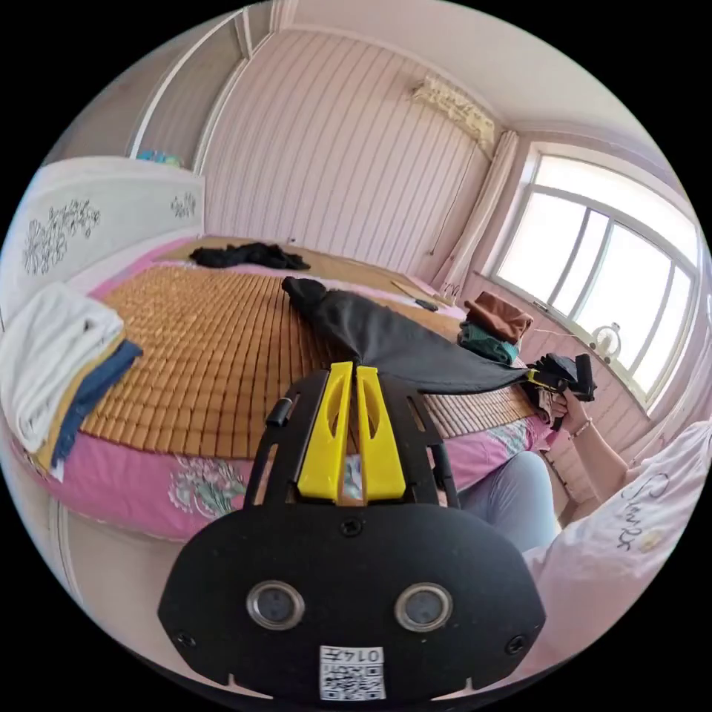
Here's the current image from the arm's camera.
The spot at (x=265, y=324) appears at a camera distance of 57 cm.
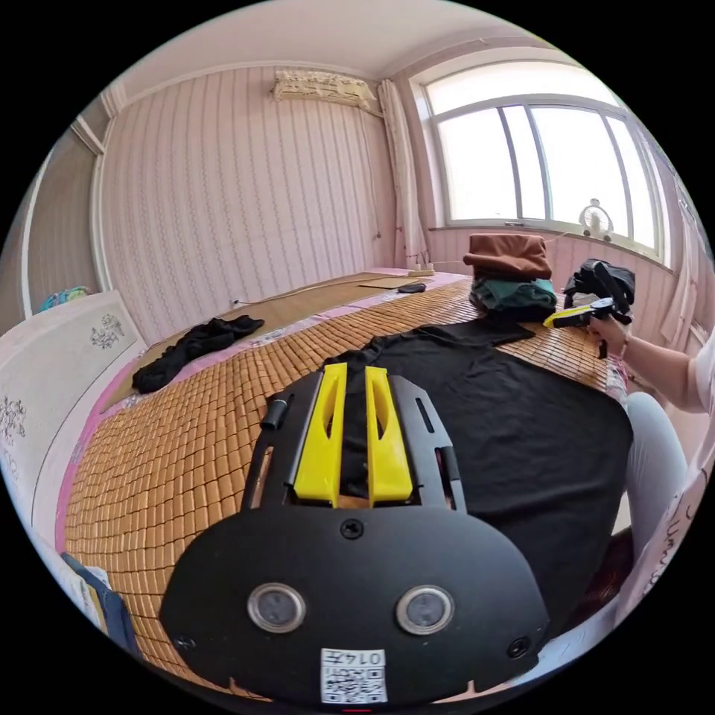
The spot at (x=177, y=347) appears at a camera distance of 81 cm.
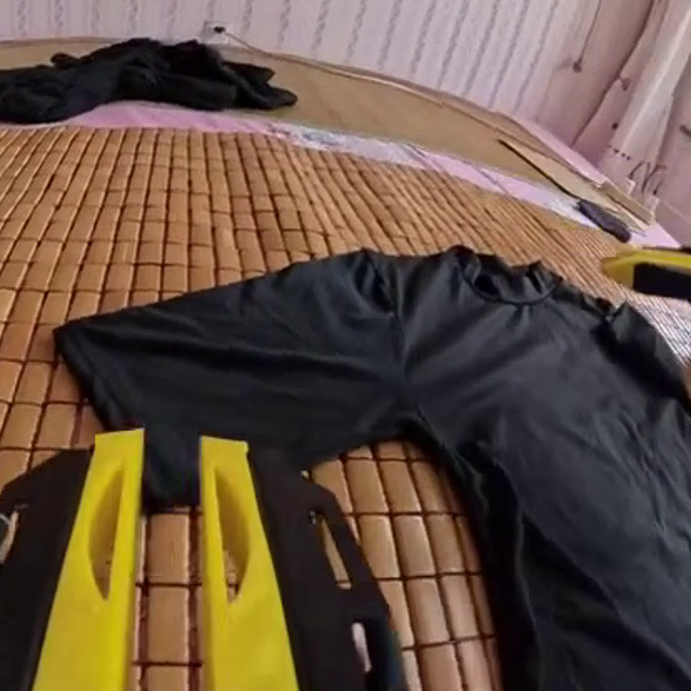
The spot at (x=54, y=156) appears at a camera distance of 62 cm.
